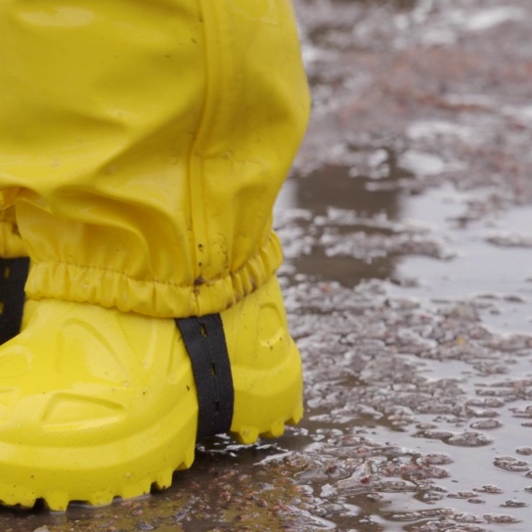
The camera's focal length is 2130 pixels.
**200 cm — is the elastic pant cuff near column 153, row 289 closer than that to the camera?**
Yes.

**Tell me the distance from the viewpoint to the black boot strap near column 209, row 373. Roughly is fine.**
87 cm.

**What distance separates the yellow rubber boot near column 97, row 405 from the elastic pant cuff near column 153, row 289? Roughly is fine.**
5 cm.

